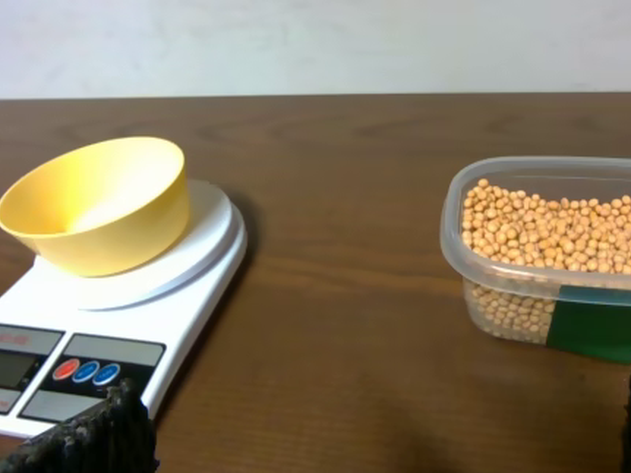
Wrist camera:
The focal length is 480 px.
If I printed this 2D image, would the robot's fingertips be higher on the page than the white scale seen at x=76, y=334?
no
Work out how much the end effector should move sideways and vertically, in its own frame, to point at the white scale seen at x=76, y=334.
left: 19.1 centimetres / down: 9.4 centimetres
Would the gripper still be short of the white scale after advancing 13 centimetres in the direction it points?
yes
